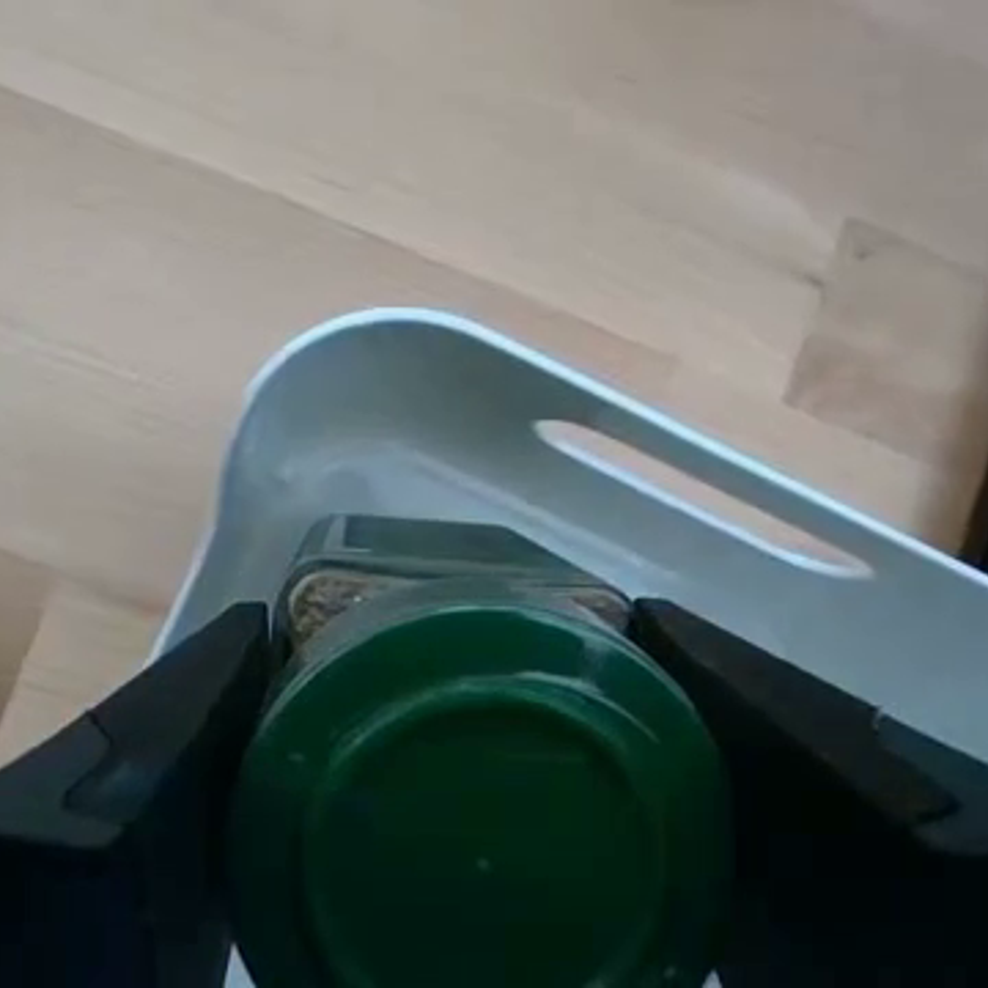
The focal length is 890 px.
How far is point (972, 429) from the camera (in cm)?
20.5
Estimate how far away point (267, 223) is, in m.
0.196
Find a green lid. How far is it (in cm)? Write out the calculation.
Pixel: (478, 824)
Edge pixels: (237, 786), (720, 786)
Span in the image = 720 - 237 = 483 px
Actual span ≈ 3.9 cm
Distance = focal length * actual span / span in the image = 890 * 3.9 / 483 = 7.2 cm
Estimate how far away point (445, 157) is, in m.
0.199
